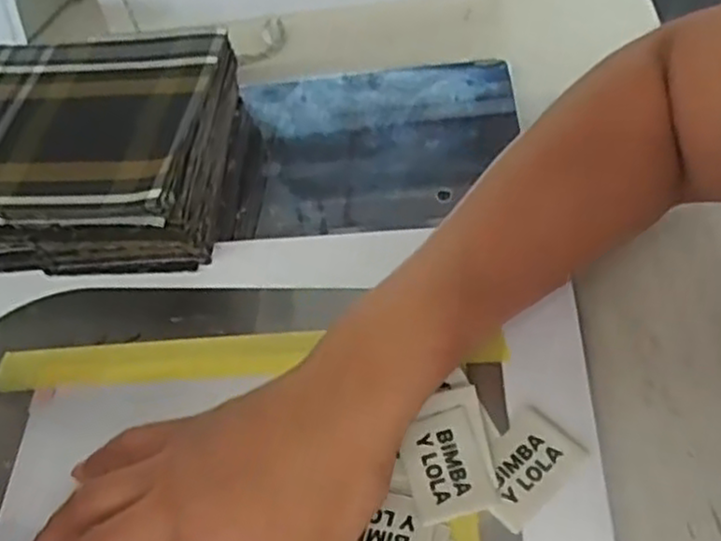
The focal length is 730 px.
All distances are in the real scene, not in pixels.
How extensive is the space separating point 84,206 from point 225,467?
0.171 m

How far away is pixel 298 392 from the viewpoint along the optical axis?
290 mm

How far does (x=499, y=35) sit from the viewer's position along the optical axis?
1.812 feet

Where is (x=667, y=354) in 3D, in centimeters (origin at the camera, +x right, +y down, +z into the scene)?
(15.6, 4.3, 36.2)

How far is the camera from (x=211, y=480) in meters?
0.283

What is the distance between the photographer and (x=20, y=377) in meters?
0.387

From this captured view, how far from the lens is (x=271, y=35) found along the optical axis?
55.4 cm

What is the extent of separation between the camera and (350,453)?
0.280 meters

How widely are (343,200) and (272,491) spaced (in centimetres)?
20.2

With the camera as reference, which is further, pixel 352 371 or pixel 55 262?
pixel 55 262

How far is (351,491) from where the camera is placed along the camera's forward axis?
277mm

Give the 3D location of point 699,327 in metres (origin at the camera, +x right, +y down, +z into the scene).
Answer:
(0.175, 0.030, 0.368)

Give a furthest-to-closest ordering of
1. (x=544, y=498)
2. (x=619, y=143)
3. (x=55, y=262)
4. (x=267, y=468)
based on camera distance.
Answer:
1. (x=55, y=262)
2. (x=619, y=143)
3. (x=544, y=498)
4. (x=267, y=468)

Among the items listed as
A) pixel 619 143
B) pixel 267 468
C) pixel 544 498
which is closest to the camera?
pixel 267 468

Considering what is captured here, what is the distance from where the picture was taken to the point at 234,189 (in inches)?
18.33

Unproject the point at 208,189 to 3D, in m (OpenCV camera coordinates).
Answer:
(-0.088, -0.047, 0.432)

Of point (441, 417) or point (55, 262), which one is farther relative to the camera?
point (55, 262)

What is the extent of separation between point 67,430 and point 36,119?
18.4cm

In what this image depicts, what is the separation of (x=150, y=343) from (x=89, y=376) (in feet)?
0.113

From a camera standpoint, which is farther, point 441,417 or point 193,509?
point 441,417

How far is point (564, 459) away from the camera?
315 millimetres

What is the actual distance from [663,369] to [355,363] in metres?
0.170

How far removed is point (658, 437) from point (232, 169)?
29.5 centimetres
